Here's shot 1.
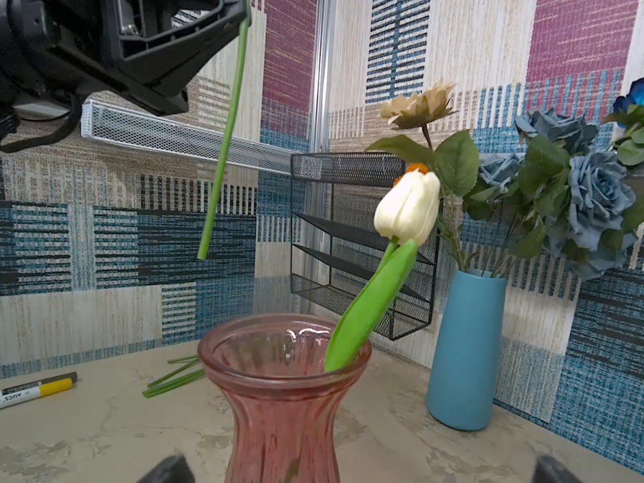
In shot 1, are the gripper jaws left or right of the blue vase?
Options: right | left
left
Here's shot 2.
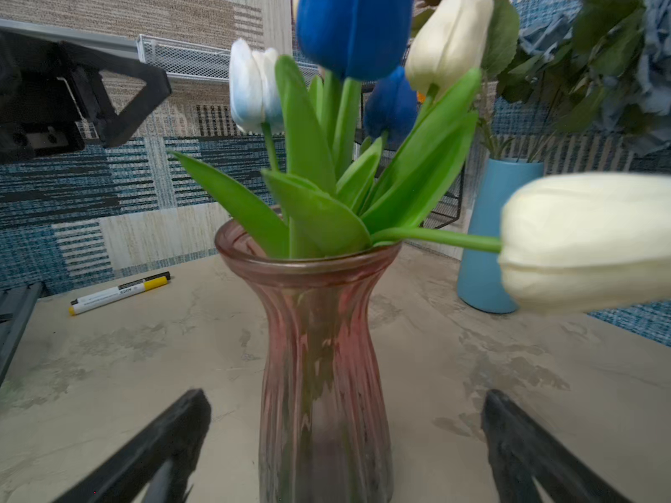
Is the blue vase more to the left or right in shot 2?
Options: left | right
right
